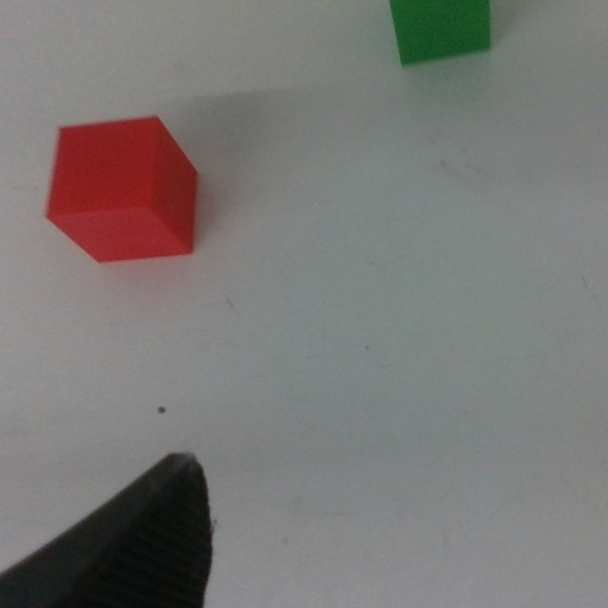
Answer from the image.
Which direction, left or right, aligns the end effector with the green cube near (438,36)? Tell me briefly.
The green cube near (438,36) lies to the gripper's right.

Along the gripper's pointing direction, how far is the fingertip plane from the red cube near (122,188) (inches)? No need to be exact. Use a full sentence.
The gripper's remaining advance to be level with the red cube near (122,188) is 10 in.

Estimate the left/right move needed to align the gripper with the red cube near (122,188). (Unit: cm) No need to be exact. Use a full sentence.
The lateral move that lines the hand up with the red cube near (122,188) is 14 cm left.

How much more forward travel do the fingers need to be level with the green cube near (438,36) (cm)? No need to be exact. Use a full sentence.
Depth-wise, along the approach, the green cube near (438,36) lies in front of the fingers by 33 cm.

